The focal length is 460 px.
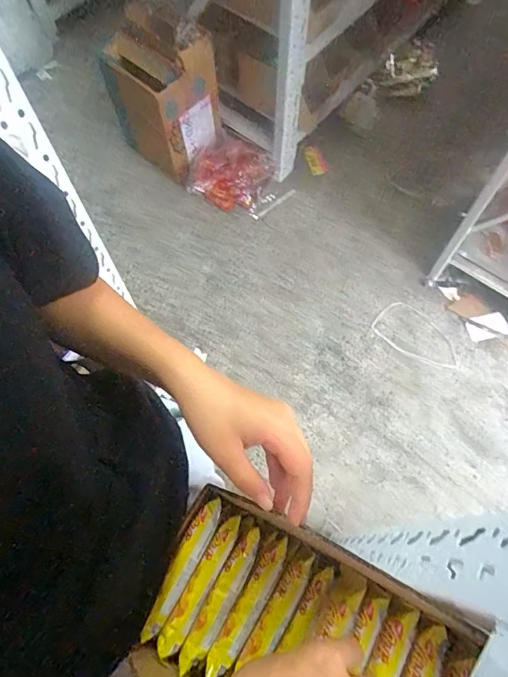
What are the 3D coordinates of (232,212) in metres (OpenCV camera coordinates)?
(-0.075, -0.445, 1.612)

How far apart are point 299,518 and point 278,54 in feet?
4.494

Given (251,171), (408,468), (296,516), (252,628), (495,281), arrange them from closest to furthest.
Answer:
(296,516) → (252,628) → (408,468) → (495,281) → (251,171)

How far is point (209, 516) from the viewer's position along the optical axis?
0.441 metres

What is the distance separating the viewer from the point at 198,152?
63.86 inches

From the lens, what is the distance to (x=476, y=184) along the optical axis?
136.2cm

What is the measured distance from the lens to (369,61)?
1.788 m

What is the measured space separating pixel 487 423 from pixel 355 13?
1.205 metres

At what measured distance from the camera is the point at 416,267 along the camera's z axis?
149.6 centimetres

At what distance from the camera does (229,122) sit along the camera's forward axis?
1598 millimetres

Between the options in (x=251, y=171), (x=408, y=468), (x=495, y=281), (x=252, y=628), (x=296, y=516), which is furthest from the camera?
(x=251, y=171)

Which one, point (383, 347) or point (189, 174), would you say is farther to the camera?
point (189, 174)

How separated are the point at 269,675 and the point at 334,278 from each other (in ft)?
4.325

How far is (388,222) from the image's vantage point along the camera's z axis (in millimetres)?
1598

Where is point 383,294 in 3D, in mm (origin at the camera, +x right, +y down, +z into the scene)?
(421, -144, 1483)

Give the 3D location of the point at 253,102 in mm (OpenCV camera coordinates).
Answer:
(-1, -789, 1529)

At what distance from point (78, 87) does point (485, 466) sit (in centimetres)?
196.3

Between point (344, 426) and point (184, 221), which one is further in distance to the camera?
point (184, 221)

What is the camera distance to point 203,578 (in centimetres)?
42.5

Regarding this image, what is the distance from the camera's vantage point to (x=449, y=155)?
1530 mm

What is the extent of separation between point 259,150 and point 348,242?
1.428 ft

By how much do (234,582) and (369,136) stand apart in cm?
169.5
